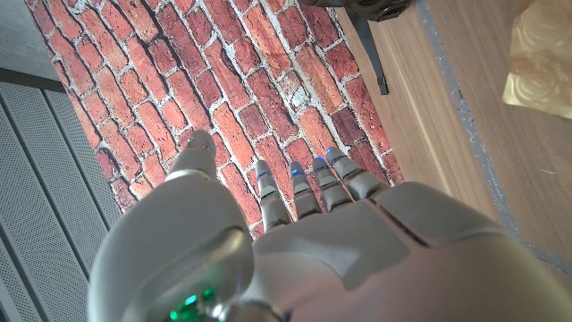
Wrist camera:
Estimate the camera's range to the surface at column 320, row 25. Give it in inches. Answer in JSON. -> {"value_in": 20.2}
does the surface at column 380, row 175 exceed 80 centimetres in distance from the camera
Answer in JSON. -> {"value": false}
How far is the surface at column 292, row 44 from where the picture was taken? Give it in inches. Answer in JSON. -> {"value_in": 20.5}
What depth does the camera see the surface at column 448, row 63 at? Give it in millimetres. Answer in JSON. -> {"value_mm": 233}
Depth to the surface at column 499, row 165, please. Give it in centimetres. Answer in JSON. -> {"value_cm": 22.3}
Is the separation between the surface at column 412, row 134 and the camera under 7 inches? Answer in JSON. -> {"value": false}
